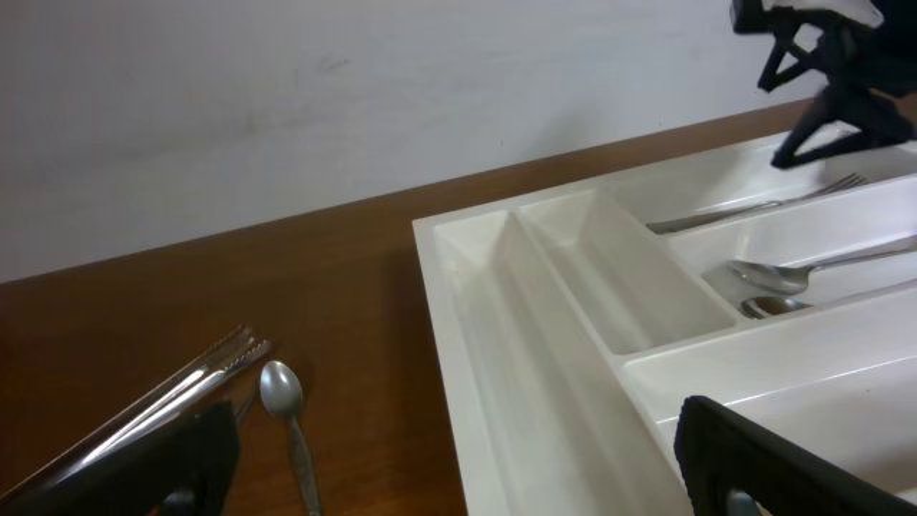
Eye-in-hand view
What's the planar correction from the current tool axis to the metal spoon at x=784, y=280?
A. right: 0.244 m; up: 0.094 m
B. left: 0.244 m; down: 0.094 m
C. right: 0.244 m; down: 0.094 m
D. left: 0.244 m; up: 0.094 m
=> C.
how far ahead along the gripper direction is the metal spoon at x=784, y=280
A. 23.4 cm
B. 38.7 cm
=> A.
